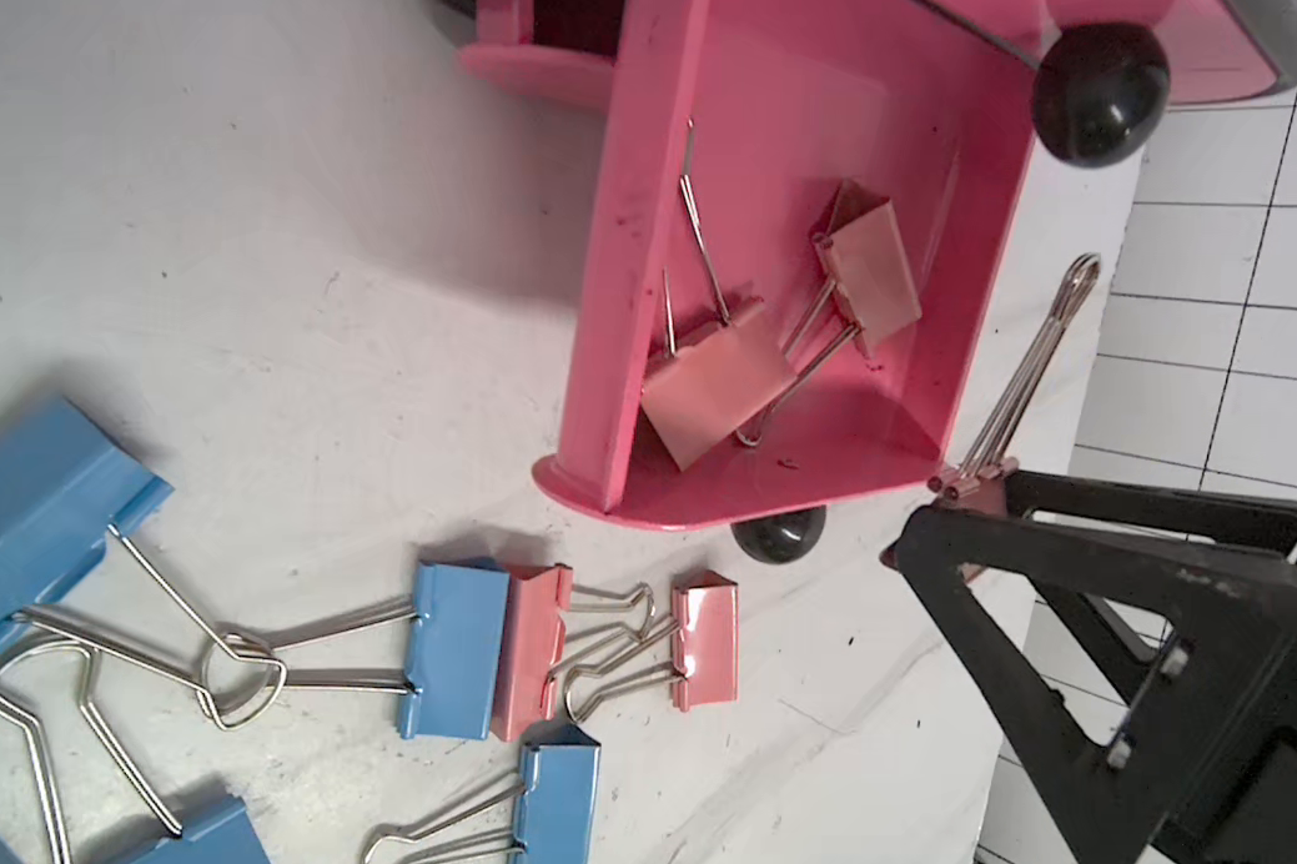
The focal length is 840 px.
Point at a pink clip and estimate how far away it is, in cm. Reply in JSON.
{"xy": [705, 596], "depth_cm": 35.2}
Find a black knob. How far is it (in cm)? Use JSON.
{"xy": [1105, 65], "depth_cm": 18.3}
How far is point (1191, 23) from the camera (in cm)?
18.2
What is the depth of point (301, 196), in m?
0.208
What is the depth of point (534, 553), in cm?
29.1
